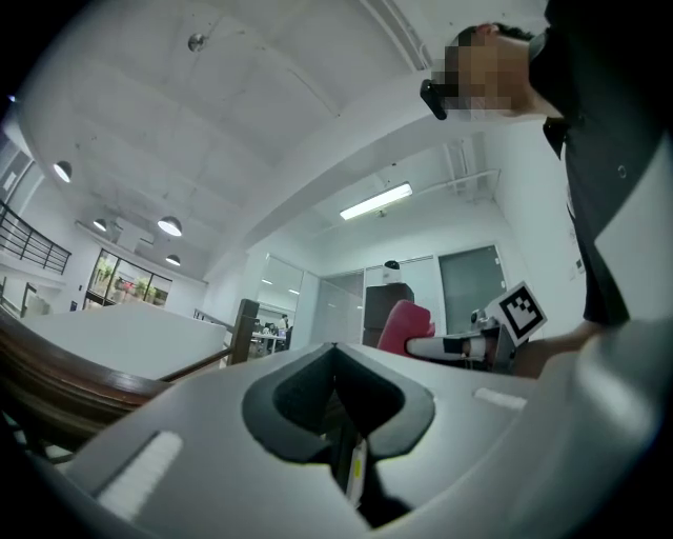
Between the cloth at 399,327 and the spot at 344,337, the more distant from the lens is the spot at 344,337.
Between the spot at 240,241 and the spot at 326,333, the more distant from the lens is the spot at 326,333.
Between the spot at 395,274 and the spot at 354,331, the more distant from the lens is the spot at 354,331.
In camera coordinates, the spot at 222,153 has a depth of 1.95 m.
